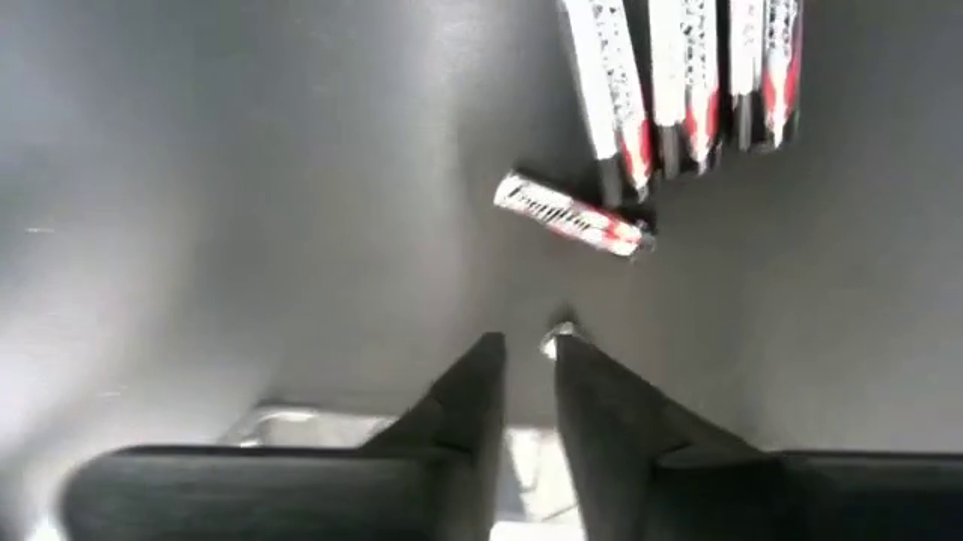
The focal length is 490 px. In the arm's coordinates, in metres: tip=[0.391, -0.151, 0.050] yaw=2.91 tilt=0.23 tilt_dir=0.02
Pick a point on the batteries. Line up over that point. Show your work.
Batteries: pixel (685, 75)
Where the gripper would land: (550, 281)
Gap right in the picture: about 0.028 m
Gap up in the picture: about 0.059 m
Picture right, in the arm's axes = (cos(yaw), sin(yaw)) = (cos(2.91), sin(2.91)) = (-0.973, 0.230)
Picture up, in the arm's axes = (-sin(yaw), cos(yaw)) = (-0.230, -0.973)
Move = gap right * picture right + gap up * picture up = 0.028 * (-0.973, 0.230) + 0.059 * (-0.230, -0.973) = (-0.041, -0.051) m
Goal = tip + move = (0.391, -0.151) + (-0.041, -0.051) = (0.350, -0.202) m
Length of the move = sqrt((-0.041)^2 + (-0.051)^2) = 0.065 m
Lined up already (within 0.02 m)? 0.065 >= 0.02, so no
